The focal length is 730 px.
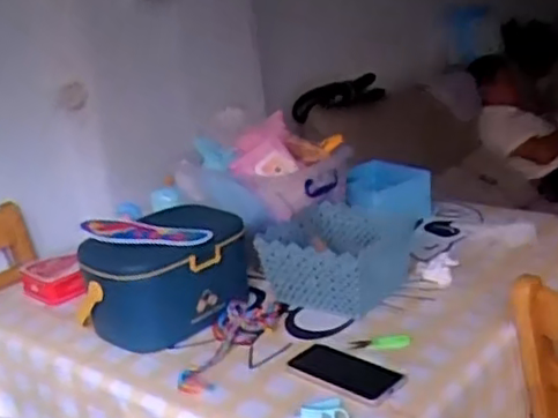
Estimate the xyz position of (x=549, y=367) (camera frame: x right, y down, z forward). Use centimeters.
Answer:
(43.2, 25.3, 117.1)

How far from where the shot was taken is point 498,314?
1217 millimetres

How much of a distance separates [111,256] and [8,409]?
427 mm

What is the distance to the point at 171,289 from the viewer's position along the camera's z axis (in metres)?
1.194

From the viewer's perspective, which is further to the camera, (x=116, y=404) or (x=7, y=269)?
(x=7, y=269)

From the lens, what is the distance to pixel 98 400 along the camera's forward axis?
3.778 ft

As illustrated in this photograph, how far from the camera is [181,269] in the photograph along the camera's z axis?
46.97 inches

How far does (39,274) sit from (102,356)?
321 millimetres

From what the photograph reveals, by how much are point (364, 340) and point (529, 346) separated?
26.0cm

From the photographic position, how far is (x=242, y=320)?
4.099 feet

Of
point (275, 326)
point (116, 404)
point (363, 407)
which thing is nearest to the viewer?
point (363, 407)

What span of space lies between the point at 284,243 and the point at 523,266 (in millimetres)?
493

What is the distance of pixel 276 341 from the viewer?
1.188 meters

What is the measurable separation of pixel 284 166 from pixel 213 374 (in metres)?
0.447

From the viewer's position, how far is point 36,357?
48.60 inches

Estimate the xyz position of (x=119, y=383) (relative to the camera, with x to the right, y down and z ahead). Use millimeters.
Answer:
(-239, 262, 1115)

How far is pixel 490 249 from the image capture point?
1452 millimetres

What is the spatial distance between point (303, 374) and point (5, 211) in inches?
39.66

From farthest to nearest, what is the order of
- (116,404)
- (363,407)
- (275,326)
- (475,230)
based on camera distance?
(475,230) > (275,326) > (116,404) > (363,407)

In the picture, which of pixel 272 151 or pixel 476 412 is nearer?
pixel 476 412

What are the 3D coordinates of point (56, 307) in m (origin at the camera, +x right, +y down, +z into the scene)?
(-0.432, 0.190, 1.430)

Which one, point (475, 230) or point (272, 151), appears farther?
point (475, 230)

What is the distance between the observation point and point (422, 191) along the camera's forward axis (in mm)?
1698
